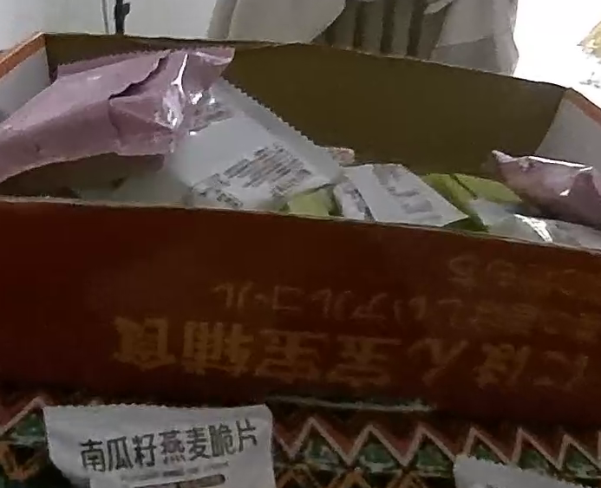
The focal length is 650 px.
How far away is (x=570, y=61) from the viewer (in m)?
3.593

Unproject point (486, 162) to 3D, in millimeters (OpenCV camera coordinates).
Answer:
(121, -55, 407)

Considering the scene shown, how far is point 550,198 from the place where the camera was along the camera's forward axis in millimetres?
257

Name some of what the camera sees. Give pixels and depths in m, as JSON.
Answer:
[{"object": "orange cardboard box", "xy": [281, 326], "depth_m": 0.186}]

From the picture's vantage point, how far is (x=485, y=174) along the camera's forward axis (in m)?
0.409

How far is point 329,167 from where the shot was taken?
246 mm

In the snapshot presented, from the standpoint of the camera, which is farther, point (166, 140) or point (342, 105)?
point (342, 105)

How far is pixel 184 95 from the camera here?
8.59 inches

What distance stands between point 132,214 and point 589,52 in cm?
404.0

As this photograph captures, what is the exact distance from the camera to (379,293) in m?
0.182

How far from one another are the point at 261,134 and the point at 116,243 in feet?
0.306

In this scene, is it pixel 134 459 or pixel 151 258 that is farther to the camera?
pixel 151 258

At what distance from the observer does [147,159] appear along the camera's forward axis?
20.1 cm

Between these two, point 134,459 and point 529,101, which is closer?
point 134,459

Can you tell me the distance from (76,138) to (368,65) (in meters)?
0.234

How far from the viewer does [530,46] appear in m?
3.520

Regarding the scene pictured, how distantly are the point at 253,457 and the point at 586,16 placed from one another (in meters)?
4.023

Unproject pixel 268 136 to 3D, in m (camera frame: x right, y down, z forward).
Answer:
(-0.011, -0.041, 0.246)
